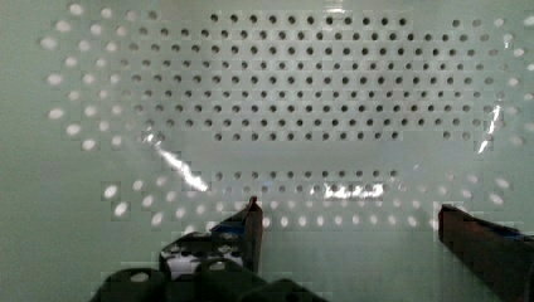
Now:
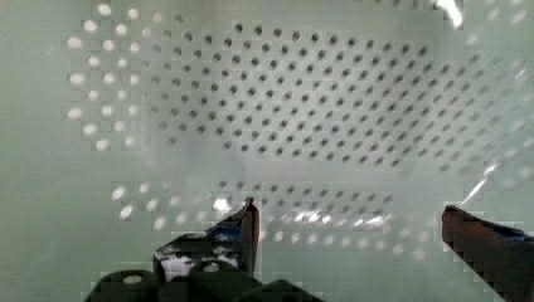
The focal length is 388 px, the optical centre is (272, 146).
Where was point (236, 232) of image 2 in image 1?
on the gripper
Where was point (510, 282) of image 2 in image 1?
on the gripper
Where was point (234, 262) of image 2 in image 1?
on the gripper
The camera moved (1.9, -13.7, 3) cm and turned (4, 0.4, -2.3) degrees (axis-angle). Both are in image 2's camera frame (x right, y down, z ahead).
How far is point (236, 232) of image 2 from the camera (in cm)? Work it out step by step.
In image 1: it moves with the camera, so can't triangulate
Depth by eye ≈ 12.8 cm
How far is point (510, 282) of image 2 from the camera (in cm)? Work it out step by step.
In image 1: it moves with the camera, so can't triangulate
Depth by eye ≈ 12.4 cm
